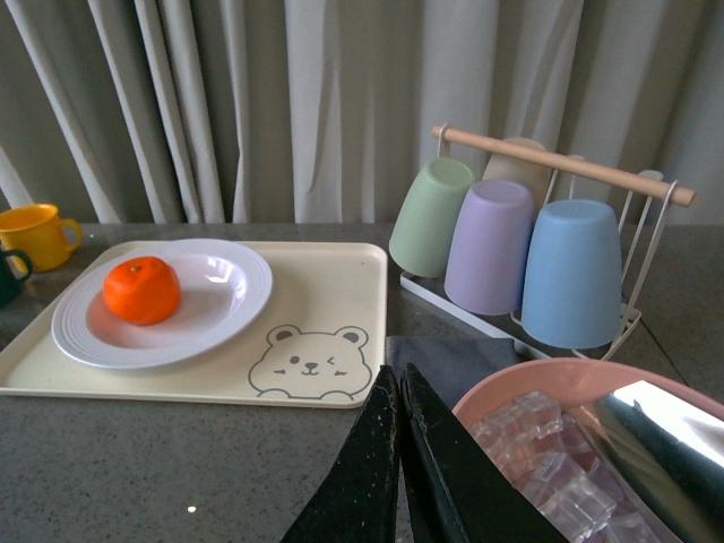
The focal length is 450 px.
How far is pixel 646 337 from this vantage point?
0.457m

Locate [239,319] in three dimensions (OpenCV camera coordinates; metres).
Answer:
(-0.125, 0.044, 0.459)

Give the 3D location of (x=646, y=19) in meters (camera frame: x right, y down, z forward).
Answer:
(0.317, -0.287, 0.498)

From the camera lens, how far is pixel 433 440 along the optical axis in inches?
2.92

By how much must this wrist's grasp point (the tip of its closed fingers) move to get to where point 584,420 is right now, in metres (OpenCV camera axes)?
(0.139, 0.073, 0.197)

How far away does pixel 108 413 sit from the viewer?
388mm

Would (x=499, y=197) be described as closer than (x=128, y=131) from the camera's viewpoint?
Yes

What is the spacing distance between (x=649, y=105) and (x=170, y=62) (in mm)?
619

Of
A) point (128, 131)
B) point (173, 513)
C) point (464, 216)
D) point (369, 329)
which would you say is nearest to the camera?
point (173, 513)

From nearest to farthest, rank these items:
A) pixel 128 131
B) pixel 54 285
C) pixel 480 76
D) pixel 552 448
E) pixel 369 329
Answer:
pixel 552 448 < pixel 369 329 < pixel 480 76 < pixel 54 285 < pixel 128 131

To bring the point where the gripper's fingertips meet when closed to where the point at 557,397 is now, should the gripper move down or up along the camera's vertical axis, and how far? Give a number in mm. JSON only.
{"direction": "down", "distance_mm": 59}

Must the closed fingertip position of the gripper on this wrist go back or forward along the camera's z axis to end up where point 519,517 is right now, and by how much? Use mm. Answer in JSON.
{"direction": "back", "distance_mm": 41}

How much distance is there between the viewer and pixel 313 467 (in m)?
0.339

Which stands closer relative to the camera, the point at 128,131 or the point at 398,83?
the point at 398,83

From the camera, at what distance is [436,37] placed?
0.524 m

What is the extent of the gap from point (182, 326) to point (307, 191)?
0.258 metres

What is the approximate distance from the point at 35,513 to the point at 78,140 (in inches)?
19.56

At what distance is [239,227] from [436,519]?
2.135 ft

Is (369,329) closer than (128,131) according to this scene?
Yes

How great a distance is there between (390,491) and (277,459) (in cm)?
31.0

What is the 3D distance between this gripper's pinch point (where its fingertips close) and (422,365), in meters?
0.319

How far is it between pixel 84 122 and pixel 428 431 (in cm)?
71.3

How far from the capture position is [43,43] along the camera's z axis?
0.553 metres

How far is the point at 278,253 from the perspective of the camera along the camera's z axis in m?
0.609

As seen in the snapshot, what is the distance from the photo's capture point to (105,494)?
32.5cm

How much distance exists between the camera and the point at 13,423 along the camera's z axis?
38.1 cm

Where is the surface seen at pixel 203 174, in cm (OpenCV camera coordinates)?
(-23.0, -14.8, 64.9)
